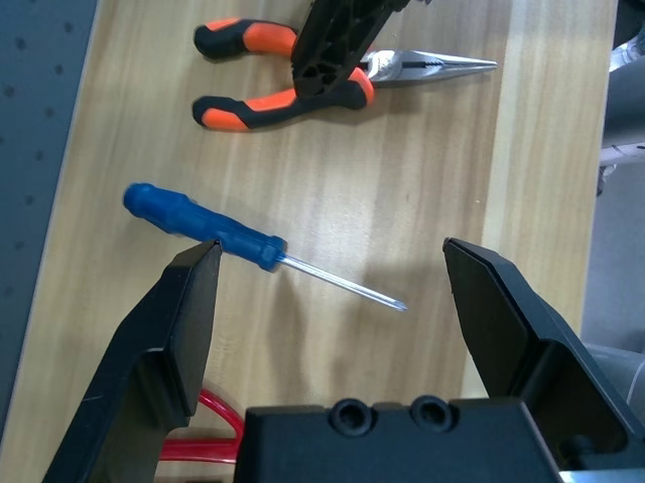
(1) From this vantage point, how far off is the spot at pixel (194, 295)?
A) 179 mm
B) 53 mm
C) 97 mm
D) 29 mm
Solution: C
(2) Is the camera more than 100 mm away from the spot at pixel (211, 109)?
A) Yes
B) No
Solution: A
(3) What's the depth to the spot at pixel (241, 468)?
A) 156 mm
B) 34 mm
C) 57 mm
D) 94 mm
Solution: C
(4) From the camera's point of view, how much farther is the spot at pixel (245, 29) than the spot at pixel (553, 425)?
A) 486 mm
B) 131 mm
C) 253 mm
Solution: B
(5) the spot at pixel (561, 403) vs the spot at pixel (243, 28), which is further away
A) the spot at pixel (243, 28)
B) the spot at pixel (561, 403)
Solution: A
